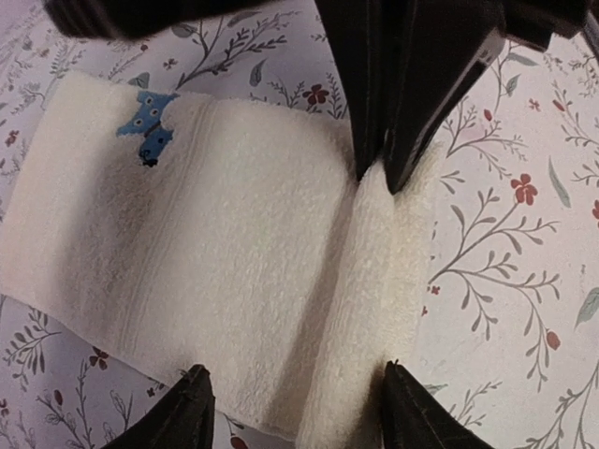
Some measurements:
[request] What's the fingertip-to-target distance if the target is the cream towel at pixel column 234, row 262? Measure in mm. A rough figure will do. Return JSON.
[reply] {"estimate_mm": 52}
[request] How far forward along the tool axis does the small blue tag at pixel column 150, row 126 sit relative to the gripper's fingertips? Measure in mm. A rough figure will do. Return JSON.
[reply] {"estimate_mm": 91}
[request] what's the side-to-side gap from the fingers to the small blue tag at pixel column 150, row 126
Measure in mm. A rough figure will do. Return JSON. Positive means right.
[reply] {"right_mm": -76}
